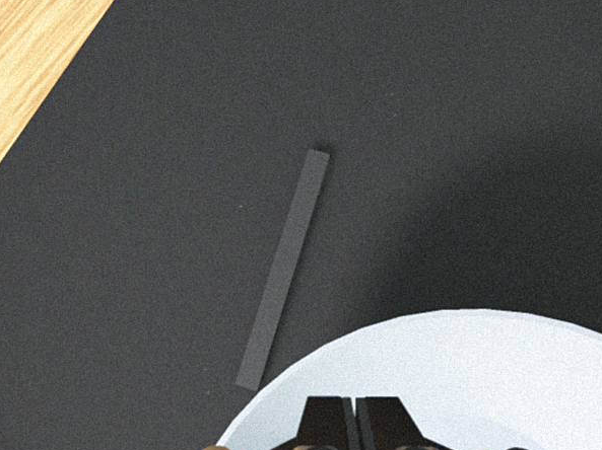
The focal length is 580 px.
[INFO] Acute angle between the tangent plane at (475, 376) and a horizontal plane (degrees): 59
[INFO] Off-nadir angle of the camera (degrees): 12
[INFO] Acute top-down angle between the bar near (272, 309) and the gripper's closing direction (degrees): 73
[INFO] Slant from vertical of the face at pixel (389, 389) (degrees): 31
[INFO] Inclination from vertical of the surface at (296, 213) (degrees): 90
